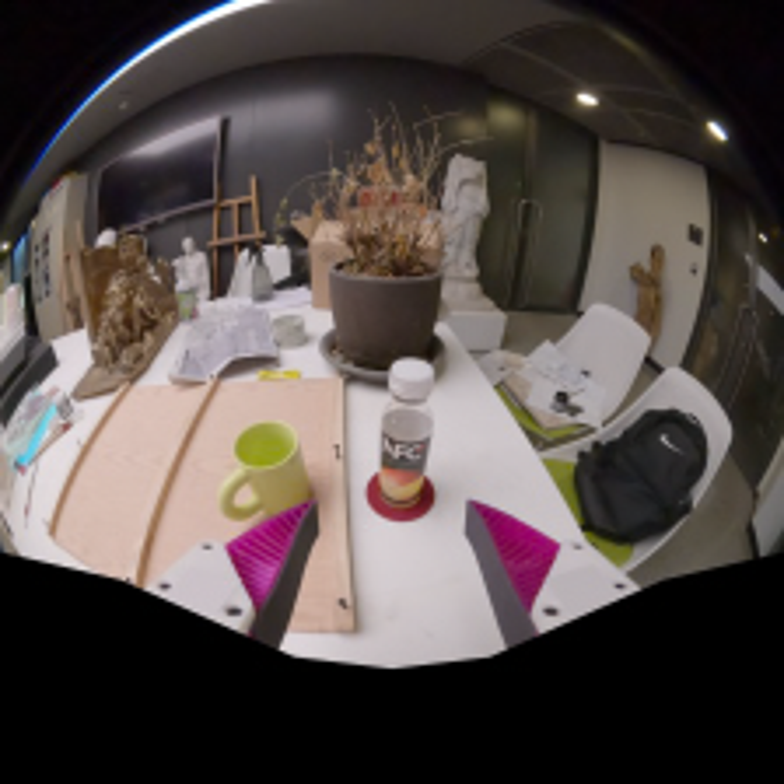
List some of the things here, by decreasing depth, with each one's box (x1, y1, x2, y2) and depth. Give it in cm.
- wooden easel: [206, 175, 266, 298], 204.6 cm
- white plaster statue: [441, 154, 494, 312], 181.3 cm
- white chair: [556, 304, 651, 424], 99.5 cm
- clear plastic bottle: [252, 248, 273, 301], 92.4 cm
- red round coaster: [368, 472, 434, 522], 37.0 cm
- yellow-green mug: [220, 424, 312, 522], 28.3 cm
- clear plastic bottle: [378, 360, 434, 508], 28.2 cm

